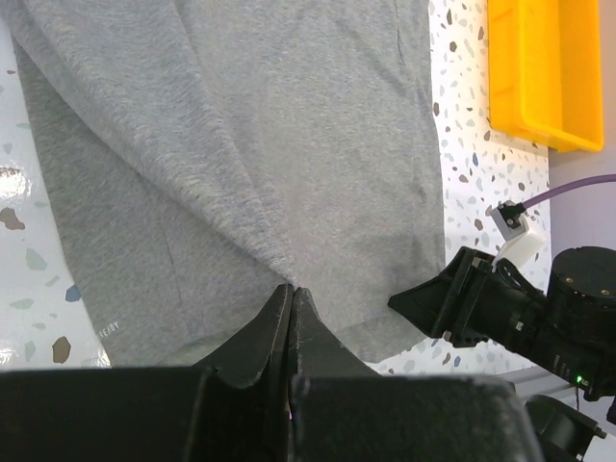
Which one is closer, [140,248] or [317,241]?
[140,248]

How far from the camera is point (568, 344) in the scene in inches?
11.97

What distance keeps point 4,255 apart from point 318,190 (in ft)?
0.939

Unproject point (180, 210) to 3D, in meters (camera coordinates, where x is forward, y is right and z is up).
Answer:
(0.329, -0.118, 0.021)

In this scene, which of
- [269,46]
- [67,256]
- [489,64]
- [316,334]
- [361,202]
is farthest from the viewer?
[489,64]

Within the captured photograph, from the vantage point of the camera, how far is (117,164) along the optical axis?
1.037 ft

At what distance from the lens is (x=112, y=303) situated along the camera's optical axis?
31.3cm

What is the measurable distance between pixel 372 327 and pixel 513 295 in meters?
0.165

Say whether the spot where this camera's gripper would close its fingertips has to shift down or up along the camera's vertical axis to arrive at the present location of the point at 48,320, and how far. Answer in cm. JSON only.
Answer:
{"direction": "down", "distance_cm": 4.3}

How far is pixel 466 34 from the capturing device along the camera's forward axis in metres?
0.578

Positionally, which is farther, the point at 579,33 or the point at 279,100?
the point at 579,33

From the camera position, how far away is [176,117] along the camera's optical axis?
32.4cm

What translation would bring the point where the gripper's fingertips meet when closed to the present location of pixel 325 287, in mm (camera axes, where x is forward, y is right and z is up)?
(270, 21, -35)

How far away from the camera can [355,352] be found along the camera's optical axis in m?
0.435

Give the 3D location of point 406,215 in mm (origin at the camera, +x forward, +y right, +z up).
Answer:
(489, 120, 25)

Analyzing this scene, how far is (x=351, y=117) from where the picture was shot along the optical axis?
45.5cm

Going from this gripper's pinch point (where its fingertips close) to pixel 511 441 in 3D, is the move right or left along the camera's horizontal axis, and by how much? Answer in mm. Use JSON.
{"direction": "right", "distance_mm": 24}

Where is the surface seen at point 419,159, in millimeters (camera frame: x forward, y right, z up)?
(507, 142, 101)

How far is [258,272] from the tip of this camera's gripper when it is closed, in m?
0.203

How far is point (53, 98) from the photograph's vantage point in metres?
0.301

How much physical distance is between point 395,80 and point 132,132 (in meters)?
0.339

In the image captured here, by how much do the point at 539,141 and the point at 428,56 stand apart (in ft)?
0.887

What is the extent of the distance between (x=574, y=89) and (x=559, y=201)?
0.688 ft

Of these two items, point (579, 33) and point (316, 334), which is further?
point (579, 33)

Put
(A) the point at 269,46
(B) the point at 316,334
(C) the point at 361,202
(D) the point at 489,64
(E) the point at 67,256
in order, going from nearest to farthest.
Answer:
1. (B) the point at 316,334
2. (E) the point at 67,256
3. (A) the point at 269,46
4. (C) the point at 361,202
5. (D) the point at 489,64

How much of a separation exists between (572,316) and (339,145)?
28.5 centimetres

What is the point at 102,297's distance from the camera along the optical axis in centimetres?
31.0
